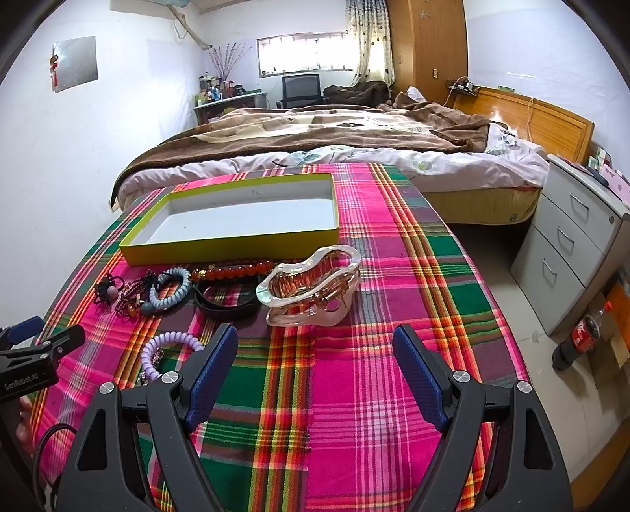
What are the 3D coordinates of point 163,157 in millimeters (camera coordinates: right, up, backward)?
(-587, 416, -748)

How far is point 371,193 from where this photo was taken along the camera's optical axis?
347 millimetres

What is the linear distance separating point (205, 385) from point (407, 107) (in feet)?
6.93

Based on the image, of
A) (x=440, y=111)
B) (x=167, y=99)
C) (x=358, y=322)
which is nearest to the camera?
(x=358, y=322)

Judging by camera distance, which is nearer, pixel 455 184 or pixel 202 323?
pixel 202 323

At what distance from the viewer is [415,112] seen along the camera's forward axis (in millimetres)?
1346

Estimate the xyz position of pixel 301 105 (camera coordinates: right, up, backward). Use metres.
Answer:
(-0.131, 1.760, -2.277)

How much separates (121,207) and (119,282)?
812mm

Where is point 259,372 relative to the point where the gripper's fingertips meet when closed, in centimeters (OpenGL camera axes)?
(-3.9, -4.0, -2.7)

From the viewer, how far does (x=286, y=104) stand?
2301mm

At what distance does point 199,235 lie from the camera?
11.49 inches

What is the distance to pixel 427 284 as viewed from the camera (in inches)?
8.11

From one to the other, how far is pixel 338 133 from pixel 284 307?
946 millimetres

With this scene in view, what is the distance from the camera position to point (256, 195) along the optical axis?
35.0 cm

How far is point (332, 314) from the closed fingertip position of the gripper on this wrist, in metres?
0.05

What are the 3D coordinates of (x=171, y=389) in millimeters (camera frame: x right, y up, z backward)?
(-47, -42, -63)

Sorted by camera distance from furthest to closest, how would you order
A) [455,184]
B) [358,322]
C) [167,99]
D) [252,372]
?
[167,99] → [455,184] → [358,322] → [252,372]

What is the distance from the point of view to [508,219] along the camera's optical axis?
2.335 feet

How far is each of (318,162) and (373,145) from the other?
0.25m

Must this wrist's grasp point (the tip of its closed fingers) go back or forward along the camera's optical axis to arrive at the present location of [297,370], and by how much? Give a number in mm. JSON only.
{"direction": "forward", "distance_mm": 27}

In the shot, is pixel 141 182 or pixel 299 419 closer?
pixel 299 419

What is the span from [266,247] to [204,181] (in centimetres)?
33.2

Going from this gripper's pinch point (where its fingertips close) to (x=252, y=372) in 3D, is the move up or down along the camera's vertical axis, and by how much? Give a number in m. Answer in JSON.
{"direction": "down", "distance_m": 0.040}

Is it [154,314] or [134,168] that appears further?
[134,168]

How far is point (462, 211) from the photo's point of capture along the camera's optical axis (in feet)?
2.38

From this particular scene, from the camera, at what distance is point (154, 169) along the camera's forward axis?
27.47 inches

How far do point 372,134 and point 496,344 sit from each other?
980 mm
